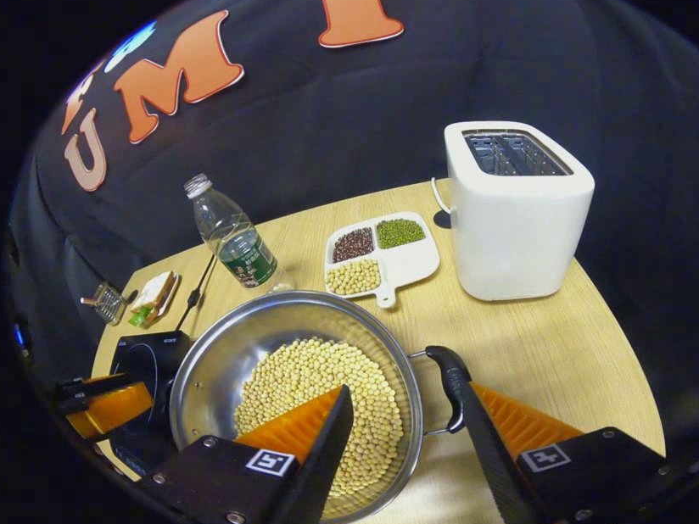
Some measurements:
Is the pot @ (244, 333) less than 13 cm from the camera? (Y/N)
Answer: N
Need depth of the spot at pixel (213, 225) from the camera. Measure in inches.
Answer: Maybe 11.0 in.
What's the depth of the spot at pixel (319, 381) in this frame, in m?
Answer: Looks like 0.253 m.
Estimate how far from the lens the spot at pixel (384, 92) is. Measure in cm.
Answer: The depth is 44.0 cm.
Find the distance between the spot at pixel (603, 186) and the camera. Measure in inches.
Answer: The camera is 15.7 in from the spot at pixel (603, 186).
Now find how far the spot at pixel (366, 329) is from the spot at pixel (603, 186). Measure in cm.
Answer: About 64.5 cm, straight-line.
